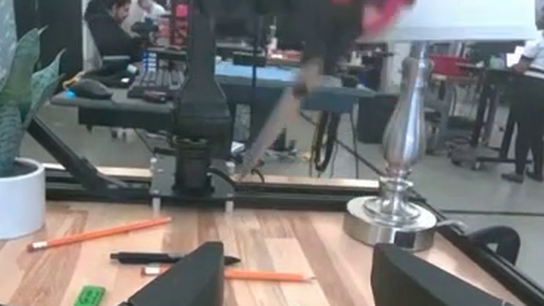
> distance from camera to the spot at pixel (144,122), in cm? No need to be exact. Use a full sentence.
The spot at pixel (144,122) lies at roughly 114 centimetres from the camera.
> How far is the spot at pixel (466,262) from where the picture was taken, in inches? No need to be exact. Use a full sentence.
From the lens, the spot at pixel (466,262) is about 24 inches away.
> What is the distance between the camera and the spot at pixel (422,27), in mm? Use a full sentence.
From where the picture was taken, the spot at pixel (422,27) is about 510 millimetres away.
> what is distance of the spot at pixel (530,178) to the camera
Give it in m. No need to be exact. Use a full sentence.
Looking through the camera, the spot at pixel (530,178) is about 4.51 metres away.
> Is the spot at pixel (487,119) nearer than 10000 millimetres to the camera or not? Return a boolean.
true
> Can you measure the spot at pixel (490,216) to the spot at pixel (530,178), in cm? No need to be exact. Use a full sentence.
The spot at pixel (490,216) and the spot at pixel (530,178) sit about 146 centimetres from each other.
